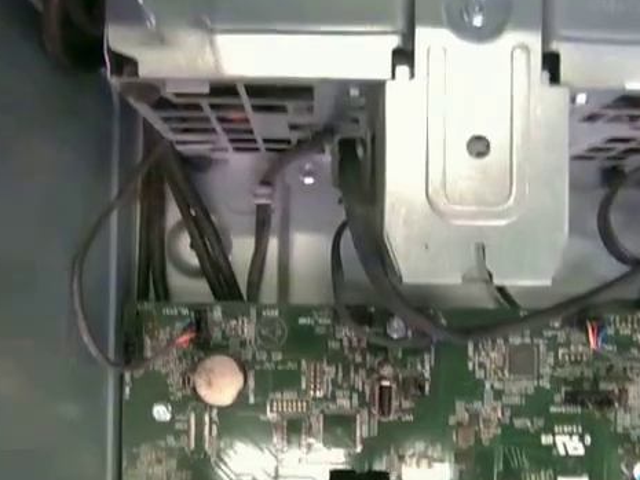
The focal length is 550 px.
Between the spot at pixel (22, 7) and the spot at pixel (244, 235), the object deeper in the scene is the spot at pixel (244, 235).
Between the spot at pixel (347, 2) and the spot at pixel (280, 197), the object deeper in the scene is the spot at pixel (280, 197).
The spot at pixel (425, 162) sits 142 millimetres from the camera.
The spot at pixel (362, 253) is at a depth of 155 millimetres.
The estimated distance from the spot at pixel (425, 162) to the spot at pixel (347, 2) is 47 millimetres.
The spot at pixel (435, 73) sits 144 millimetres from the camera.
